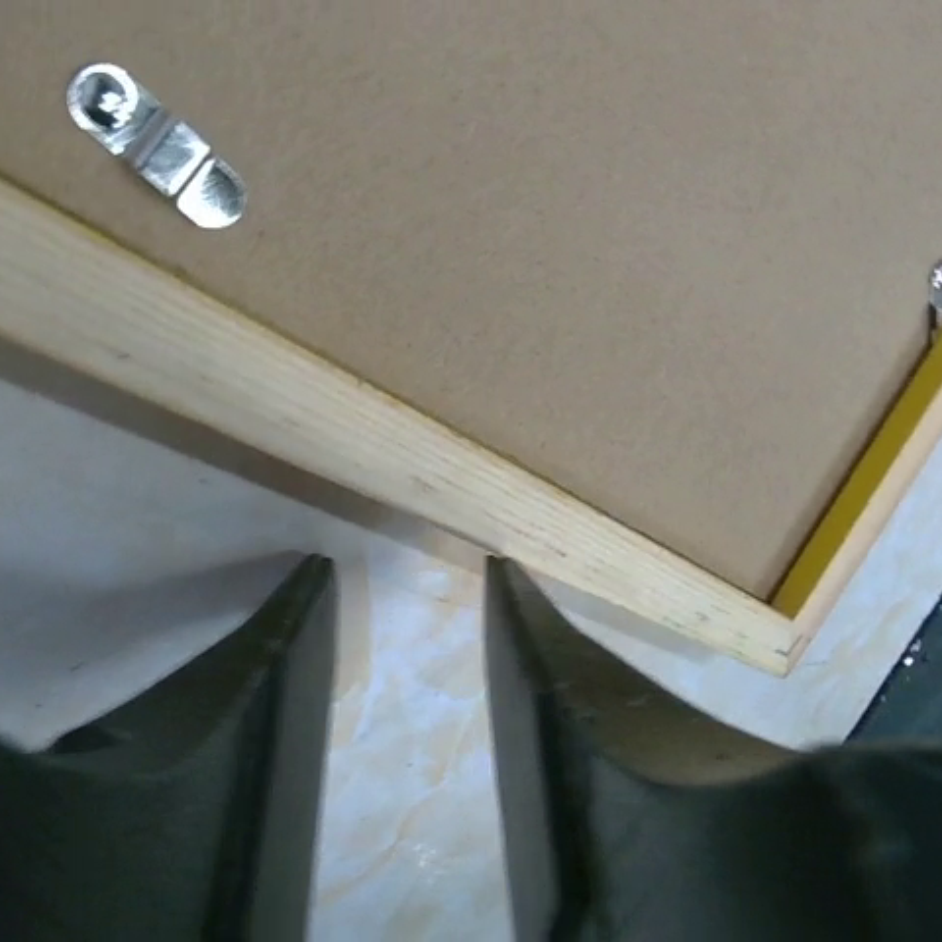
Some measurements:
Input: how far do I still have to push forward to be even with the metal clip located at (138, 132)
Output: I'd say 1.6 cm.
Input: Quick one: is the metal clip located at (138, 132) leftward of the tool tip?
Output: yes
